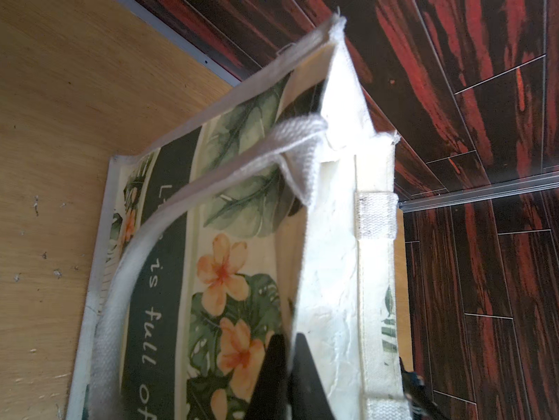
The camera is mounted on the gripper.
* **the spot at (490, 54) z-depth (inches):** 13.2
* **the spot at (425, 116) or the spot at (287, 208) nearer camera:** spot at (287, 208)
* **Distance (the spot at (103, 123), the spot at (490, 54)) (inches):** 20.6
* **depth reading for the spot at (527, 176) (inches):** 26.3
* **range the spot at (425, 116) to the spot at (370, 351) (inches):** 17.7
